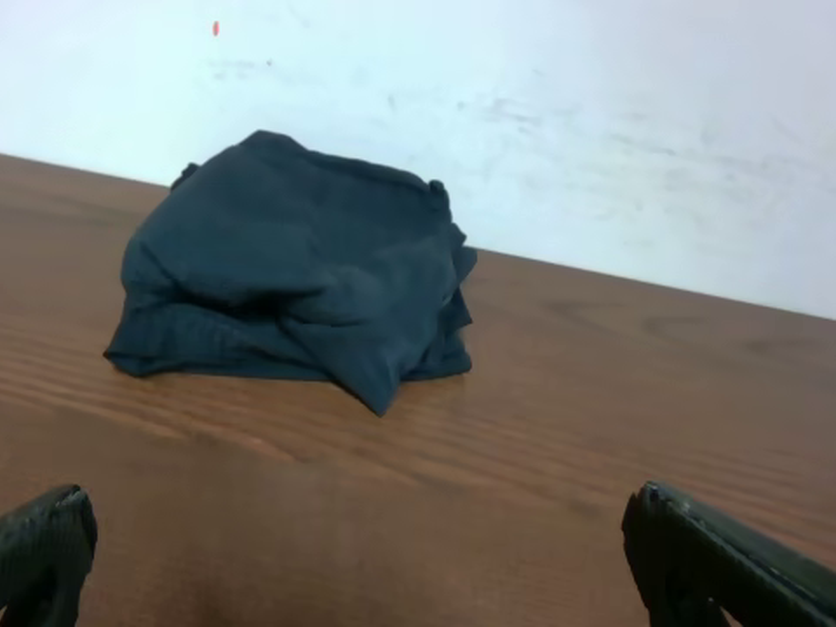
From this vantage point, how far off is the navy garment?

36.0 centimetres.

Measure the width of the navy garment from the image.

22.5 centimetres.

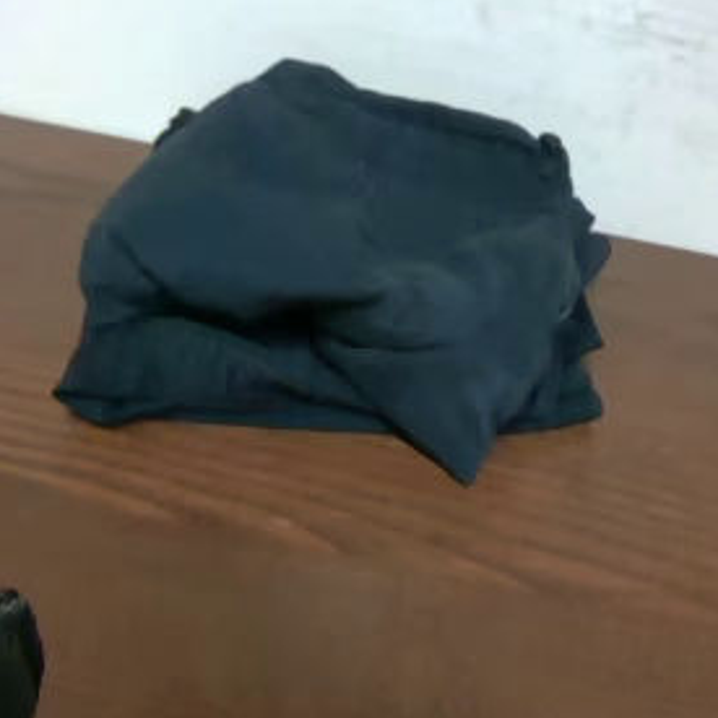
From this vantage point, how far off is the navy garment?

36.1 centimetres.

